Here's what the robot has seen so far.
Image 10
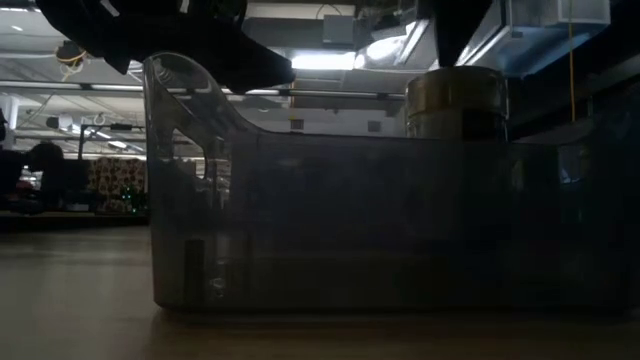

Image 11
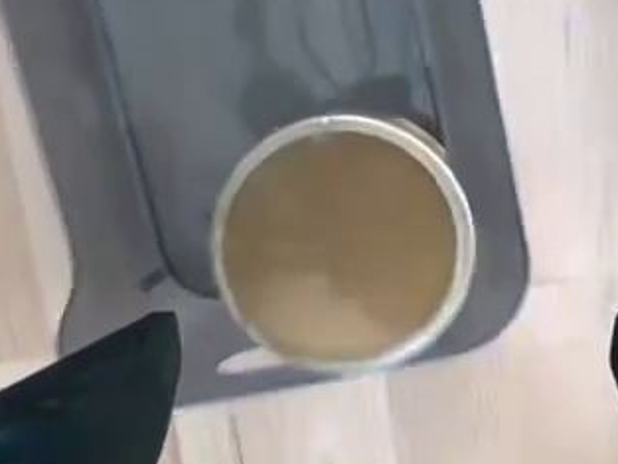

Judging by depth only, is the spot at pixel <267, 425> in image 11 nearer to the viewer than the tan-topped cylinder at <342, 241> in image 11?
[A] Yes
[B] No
[B]
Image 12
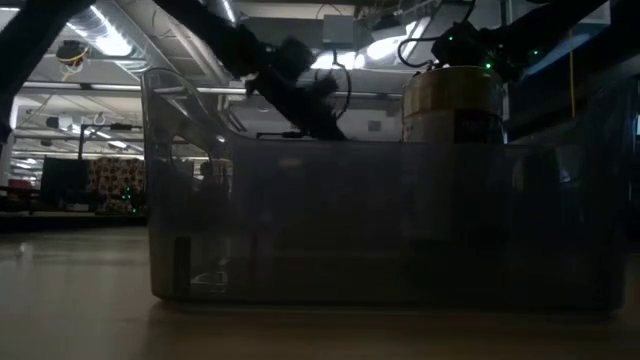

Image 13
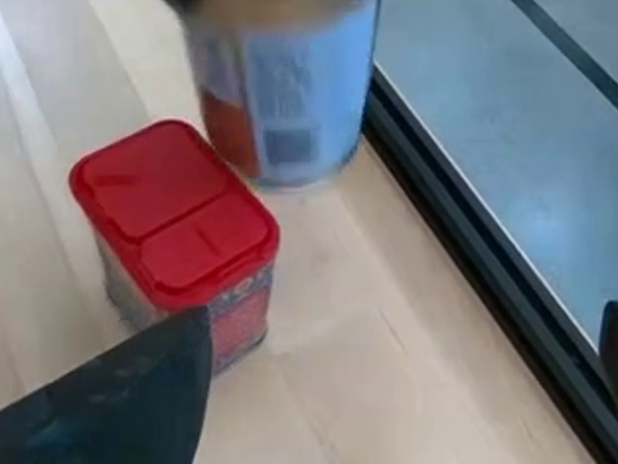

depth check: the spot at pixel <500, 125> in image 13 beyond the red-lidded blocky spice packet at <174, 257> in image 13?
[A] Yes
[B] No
[A]
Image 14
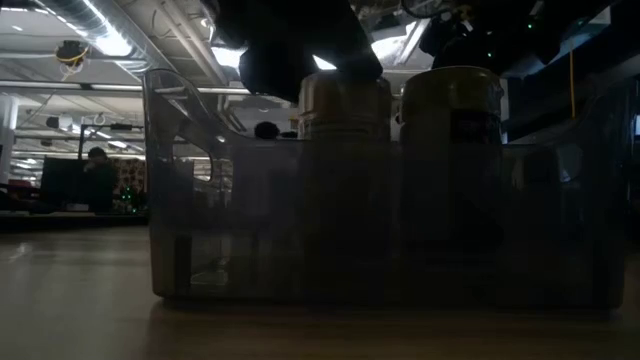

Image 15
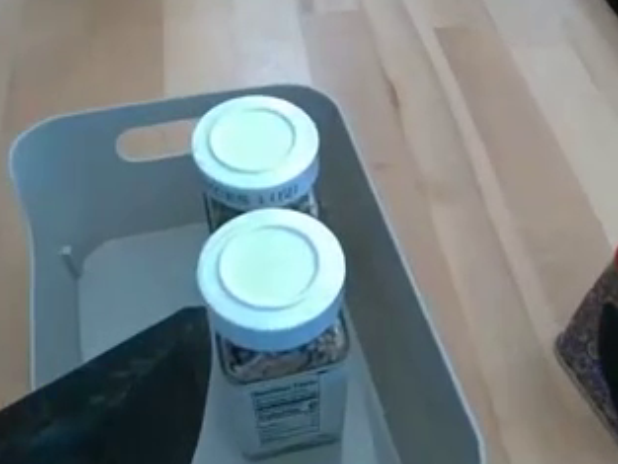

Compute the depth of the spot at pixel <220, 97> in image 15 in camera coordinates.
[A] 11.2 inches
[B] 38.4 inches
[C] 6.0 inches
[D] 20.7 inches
[A]
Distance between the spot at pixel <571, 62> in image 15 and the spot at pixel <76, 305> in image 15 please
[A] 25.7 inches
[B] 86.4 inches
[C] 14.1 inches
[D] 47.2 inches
[C]
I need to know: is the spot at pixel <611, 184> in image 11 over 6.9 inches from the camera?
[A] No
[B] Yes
[B]
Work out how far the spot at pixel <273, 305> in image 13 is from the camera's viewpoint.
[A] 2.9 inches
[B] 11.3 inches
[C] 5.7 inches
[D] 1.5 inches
[B]
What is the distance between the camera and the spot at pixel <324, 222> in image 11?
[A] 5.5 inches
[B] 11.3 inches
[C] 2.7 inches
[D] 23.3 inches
[A]
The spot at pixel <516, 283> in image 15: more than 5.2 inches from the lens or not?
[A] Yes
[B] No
[A]
